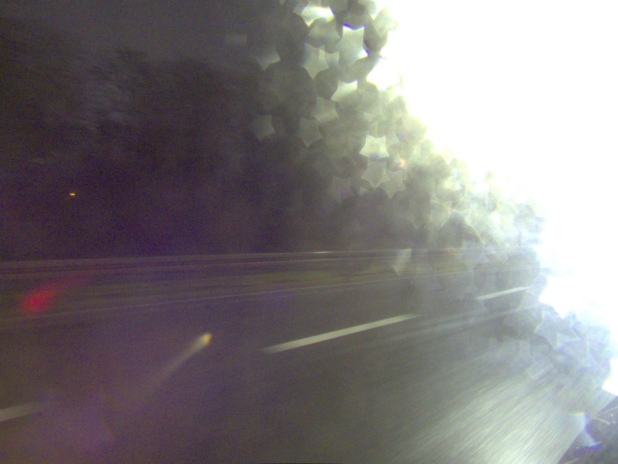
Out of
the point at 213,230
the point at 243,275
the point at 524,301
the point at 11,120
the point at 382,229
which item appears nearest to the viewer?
the point at 524,301

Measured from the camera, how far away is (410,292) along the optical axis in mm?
9631

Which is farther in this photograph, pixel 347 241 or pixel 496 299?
pixel 347 241

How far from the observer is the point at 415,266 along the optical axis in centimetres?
1435

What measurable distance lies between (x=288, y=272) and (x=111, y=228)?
6761 mm

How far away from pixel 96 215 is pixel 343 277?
1103 centimetres

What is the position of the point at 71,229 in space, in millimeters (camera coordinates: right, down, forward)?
(-8920, -108, 14153)

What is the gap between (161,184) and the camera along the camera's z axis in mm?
16297

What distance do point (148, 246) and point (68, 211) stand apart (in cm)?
374

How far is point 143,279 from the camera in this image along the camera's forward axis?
9.52m

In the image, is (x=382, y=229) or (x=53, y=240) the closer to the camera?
(x=53, y=240)

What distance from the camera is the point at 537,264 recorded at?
1758cm

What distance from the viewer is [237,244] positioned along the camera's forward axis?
18.4 meters

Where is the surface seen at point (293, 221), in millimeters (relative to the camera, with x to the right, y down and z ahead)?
(-922, -615, 22886)

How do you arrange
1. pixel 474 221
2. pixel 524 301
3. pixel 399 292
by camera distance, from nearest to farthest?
pixel 524 301 → pixel 399 292 → pixel 474 221

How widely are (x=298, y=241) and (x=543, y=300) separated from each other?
41.4 ft

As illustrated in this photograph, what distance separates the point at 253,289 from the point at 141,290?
237 centimetres

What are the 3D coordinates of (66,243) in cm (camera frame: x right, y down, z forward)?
(-877, 38, 1361)

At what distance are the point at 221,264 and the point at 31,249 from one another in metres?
8.03

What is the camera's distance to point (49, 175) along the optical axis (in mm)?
18487

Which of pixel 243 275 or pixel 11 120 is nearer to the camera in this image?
pixel 243 275

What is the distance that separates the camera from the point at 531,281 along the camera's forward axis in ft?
39.4

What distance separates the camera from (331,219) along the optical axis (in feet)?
71.7
